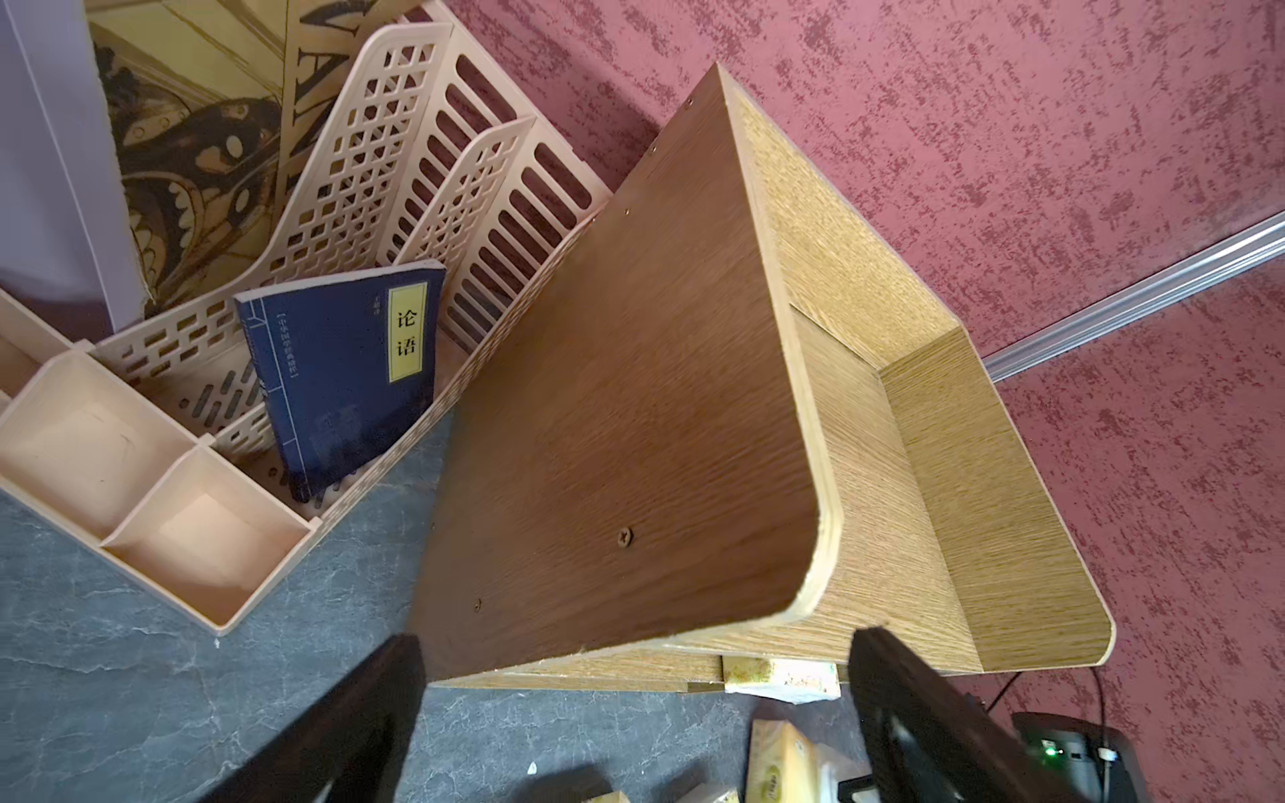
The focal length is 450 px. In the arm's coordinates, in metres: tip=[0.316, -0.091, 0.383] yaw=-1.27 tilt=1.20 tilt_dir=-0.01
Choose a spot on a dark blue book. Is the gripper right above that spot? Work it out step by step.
Dark blue book: pixel (341, 336)
Spot straight below the gripper: (325, 719)
Error right in the picture ≈ -0.086 m (measured parallel to the ground, though from here the point appears right of the landing spot)
Error up in the picture ≈ 0.210 m
Picture right, in the arm's axes = (cos(yaw), sin(yaw)) = (cos(-1.27), sin(-1.27)) = (0.296, -0.955)
Picture up, in the arm's axes = (-sin(yaw), cos(yaw)) = (0.955, 0.296)
Move = error right * picture right + error up * picture up = -0.086 * (0.296, -0.955) + 0.210 * (0.955, 0.296) = (0.175, 0.144) m
New position = tip + move = (0.316, -0.091) + (0.175, 0.144) = (0.491, 0.053) m
Length of the move = sqrt(0.175^2 + 0.144^2) = 0.227 m
Lined up (within 0.02 m)? 0.227 >= 0.02, so no
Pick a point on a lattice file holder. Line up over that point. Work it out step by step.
Lattice file holder: pixel (144, 425)
Spot straight below the gripper: (325, 719)
Error right in the picture ≈ -0.167 m
Error up in the picture ≈ 0.145 m
Picture right, in the arm's axes = (cos(yaw), sin(yaw)) = (cos(-1.27), sin(-1.27)) = (0.296, -0.955)
Picture up, in the arm's axes = (-sin(yaw), cos(yaw)) = (0.955, 0.296)
Move = error right * picture right + error up * picture up = -0.167 * (0.296, -0.955) + 0.145 * (0.955, 0.296) = (0.089, 0.202) m
New position = tip + move = (0.316, -0.091) + (0.089, 0.202) = (0.405, 0.111) m
Length of the move = sqrt(0.089^2 + 0.202^2) = 0.221 m
Lined up to begin with (within 0.02 m)? 0.221 >= 0.02, so no
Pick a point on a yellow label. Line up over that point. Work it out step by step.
Yellow label: pixel (408, 344)
Spot straight below the gripper: (325, 719)
Error right in the picture ≈ -0.042 m (measured parallel to the ground, though from here the point appears right of the landing spot)
Error up in the picture ≈ 0.242 m
Picture right, in the arm's axes = (cos(yaw), sin(yaw)) = (cos(-1.27), sin(-1.27)) = (0.296, -0.955)
Picture up, in the arm's axes = (-sin(yaw), cos(yaw)) = (0.955, 0.296)
Move = error right * picture right + error up * picture up = -0.042 * (0.296, -0.955) + 0.242 * (0.955, 0.296) = (0.219, 0.112) m
New position = tip + move = (0.316, -0.091) + (0.219, 0.112) = (0.535, 0.021) m
Length of the move = sqrt(0.219^2 + 0.112^2) = 0.246 m
Lined up to begin with (within 0.02 m)? 0.246 >= 0.02, so no
